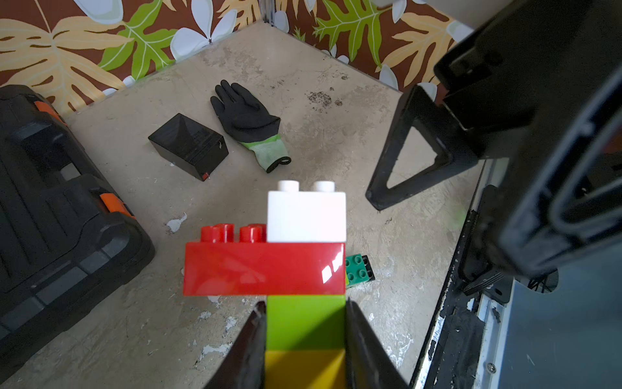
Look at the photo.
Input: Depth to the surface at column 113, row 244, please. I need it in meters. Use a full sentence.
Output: From where the picture was taken, the surface at column 113, row 244 is about 0.24 m away.
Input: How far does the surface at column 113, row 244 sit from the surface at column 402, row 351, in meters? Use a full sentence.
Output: A string stretched from the surface at column 402, row 351 to the surface at column 113, row 244 would measure 0.37 m.
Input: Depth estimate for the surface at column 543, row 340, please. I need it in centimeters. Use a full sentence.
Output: The surface at column 543, row 340 lies at roughly 30 cm from the camera.
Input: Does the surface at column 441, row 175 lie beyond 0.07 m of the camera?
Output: Yes
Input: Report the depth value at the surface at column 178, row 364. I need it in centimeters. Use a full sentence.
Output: The surface at column 178, row 364 is at a depth of 26 cm.
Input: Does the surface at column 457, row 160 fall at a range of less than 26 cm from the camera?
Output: Yes
